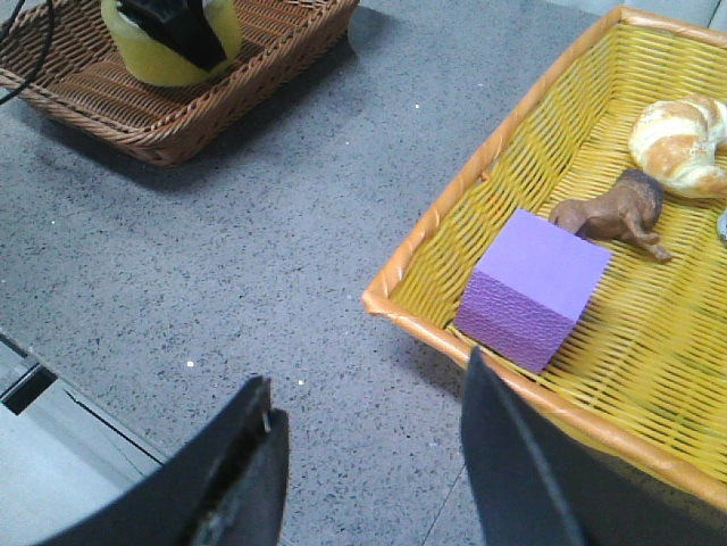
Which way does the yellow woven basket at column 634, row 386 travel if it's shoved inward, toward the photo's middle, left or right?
Left
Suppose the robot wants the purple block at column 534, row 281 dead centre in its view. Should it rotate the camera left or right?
Right
